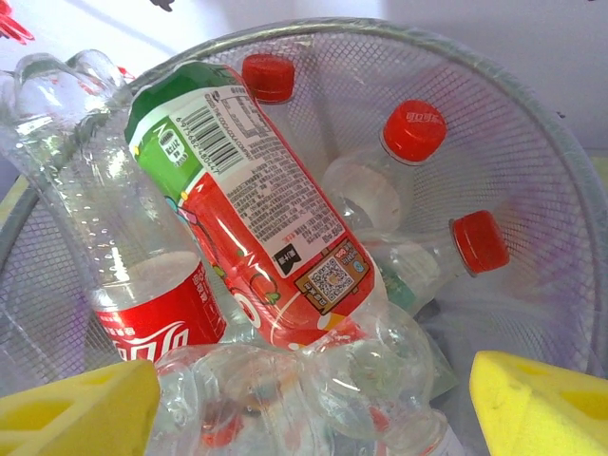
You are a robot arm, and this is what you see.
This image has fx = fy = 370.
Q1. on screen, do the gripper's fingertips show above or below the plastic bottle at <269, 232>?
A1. Below.

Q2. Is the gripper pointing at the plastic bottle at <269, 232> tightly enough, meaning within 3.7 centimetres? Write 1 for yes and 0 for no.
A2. 1

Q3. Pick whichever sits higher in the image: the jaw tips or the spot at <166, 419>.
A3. The jaw tips.

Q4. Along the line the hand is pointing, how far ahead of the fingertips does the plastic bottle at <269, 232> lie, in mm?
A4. About 61 millimetres.

